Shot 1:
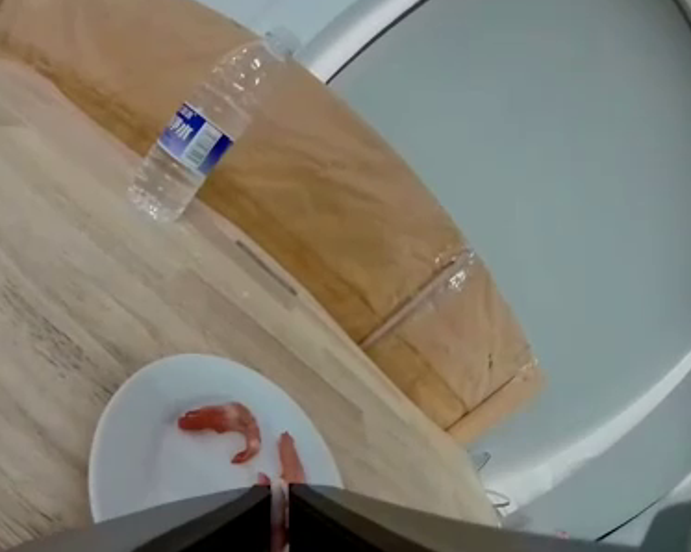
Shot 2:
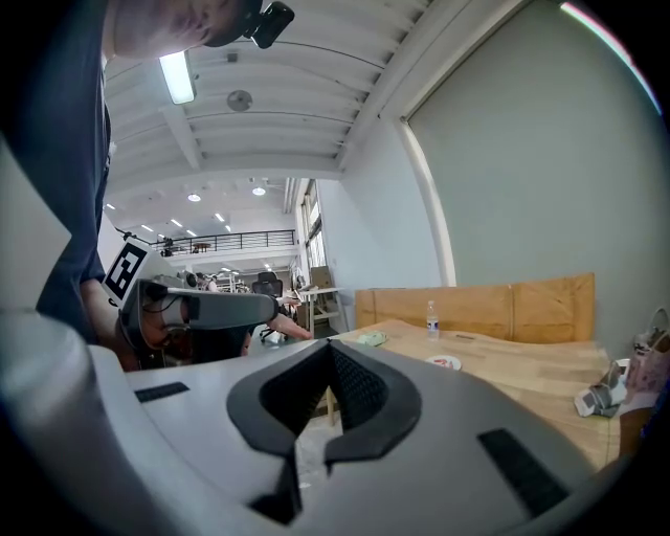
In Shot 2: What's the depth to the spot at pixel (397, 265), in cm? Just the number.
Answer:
138.9
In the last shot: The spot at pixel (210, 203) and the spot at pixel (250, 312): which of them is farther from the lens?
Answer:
spot at pixel (210, 203)
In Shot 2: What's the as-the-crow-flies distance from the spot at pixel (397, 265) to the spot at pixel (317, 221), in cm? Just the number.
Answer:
375.9
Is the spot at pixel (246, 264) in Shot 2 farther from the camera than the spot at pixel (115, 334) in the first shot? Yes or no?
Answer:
Yes.
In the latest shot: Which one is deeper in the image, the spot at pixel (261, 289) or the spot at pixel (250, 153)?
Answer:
spot at pixel (261, 289)
